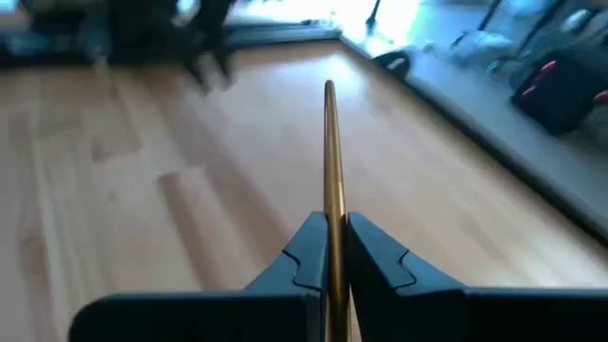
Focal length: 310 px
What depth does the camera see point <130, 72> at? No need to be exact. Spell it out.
Thirty-nine centimetres.
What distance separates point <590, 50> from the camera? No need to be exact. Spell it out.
Two hundred twenty centimetres.
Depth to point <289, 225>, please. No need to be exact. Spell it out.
Twenty-nine centimetres.
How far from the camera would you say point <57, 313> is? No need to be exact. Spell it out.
Twenty centimetres.
